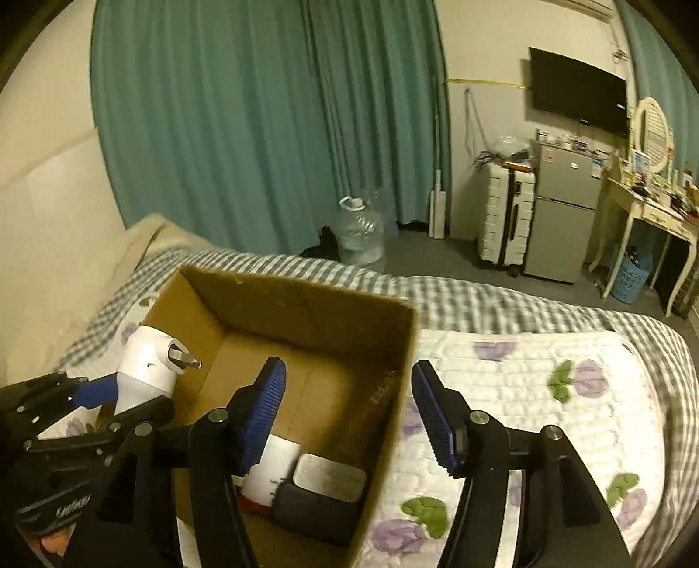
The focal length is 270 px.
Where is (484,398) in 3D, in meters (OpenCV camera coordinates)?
(0.126, 0.098, 0.214)

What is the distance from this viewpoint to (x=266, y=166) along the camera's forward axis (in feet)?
4.533

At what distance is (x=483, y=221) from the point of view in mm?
1406

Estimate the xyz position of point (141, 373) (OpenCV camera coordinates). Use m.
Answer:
(-0.125, 0.049, 0.121)

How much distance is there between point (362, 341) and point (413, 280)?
0.159 meters

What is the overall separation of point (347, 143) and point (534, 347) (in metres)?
2.043

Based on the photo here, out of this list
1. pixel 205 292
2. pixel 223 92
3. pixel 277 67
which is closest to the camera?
pixel 205 292

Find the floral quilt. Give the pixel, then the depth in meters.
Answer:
(524,393), 0.203 meters

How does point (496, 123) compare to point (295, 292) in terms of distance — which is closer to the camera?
point (295, 292)

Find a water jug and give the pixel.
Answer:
(358, 236)

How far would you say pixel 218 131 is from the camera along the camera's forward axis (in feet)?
3.353

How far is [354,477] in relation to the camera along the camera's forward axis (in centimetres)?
15.7

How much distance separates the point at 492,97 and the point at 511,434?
191.2cm

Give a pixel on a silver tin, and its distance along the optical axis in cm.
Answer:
(330, 476), 15.9 cm

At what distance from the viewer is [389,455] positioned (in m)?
0.120

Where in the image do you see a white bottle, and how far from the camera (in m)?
(271,474), 0.177 m

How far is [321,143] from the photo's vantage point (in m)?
1.810

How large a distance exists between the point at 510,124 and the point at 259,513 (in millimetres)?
1989

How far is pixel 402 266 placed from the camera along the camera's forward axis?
171.5 cm

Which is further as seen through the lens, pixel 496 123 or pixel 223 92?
pixel 496 123

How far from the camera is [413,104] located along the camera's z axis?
4.975 ft
